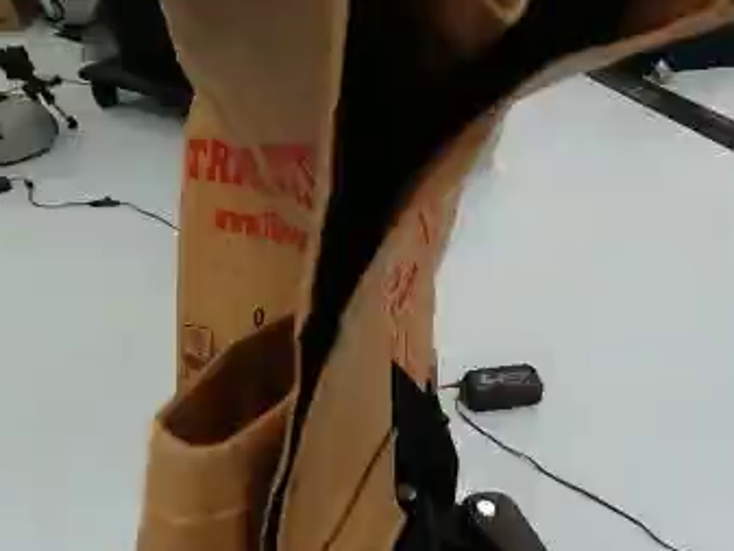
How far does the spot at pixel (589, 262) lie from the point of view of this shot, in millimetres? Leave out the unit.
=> 1614
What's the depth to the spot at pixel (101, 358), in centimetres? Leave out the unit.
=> 127.9
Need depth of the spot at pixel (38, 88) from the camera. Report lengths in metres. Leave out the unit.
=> 1.939
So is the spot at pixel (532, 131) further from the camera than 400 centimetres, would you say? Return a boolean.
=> False
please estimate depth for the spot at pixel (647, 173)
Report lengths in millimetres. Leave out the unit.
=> 2052
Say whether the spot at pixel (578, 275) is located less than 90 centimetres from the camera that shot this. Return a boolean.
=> False
